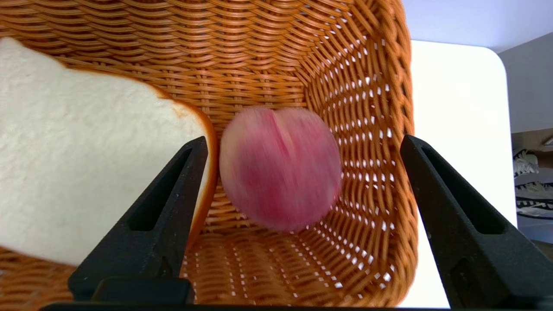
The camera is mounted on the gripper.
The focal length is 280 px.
When the point at (27, 140) and the point at (131, 74) are compared by camera distance, the farther is the point at (131, 74).
When the point at (169, 172) and the point at (315, 30) are compared by camera distance, the farther is the point at (315, 30).
The estimated depth of the point at (40, 90) from the camera is 158 mm.
The point at (152, 131) has a depth from the camera of 170 mm.
The distance from the camera to the point at (246, 42) is 190 mm.
The real-world distance between the point at (40, 90) and the point at (27, 140) is approximately 29 mm.
